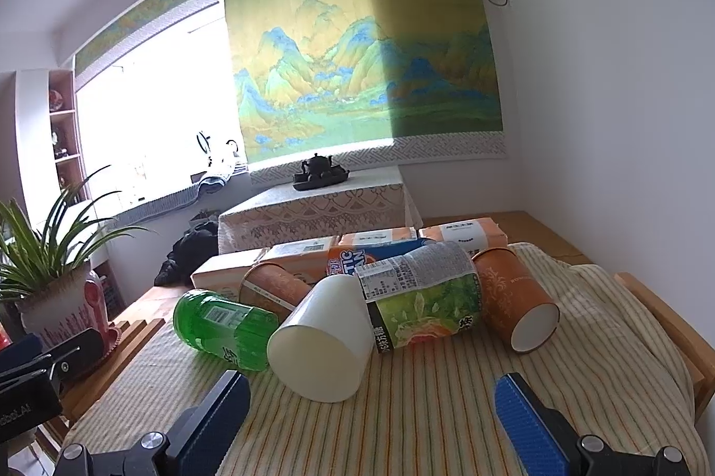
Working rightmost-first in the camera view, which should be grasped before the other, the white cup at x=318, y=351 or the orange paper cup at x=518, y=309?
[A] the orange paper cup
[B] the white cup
A
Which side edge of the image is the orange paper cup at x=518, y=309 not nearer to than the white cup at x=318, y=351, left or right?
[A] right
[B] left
B
